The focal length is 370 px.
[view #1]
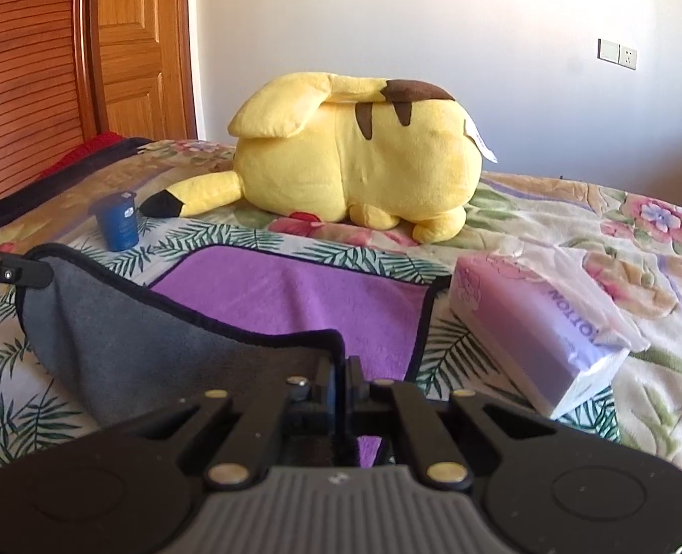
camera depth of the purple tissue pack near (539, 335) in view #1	0.231 meters
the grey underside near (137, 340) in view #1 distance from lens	0.181 meters
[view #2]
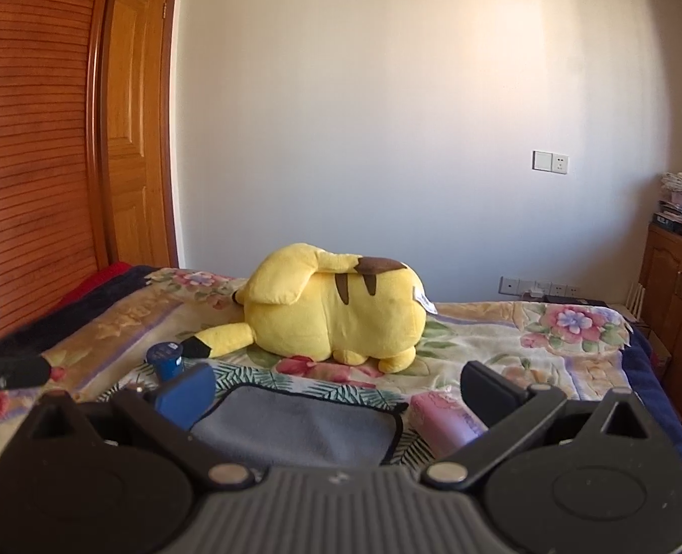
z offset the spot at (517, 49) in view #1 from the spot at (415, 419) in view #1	1.005 meters
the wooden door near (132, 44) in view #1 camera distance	1.184 meters
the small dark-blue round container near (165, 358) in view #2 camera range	0.587 meters
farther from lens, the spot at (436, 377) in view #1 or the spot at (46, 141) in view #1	the spot at (46, 141) in view #1
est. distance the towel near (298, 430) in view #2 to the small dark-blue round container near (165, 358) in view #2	0.266 meters
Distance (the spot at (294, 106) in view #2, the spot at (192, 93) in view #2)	0.615 meters
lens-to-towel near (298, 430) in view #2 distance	0.518 meters
